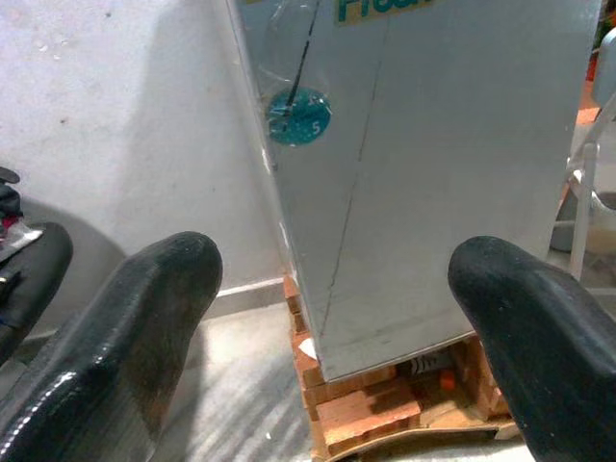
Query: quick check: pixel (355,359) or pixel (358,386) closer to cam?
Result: pixel (355,359)
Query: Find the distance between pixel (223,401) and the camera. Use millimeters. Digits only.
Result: 1004
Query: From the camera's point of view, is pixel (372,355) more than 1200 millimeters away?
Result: No
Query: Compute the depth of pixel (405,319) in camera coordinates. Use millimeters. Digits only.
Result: 697
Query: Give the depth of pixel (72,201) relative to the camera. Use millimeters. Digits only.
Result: 986
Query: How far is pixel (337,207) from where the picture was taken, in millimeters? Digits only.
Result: 536
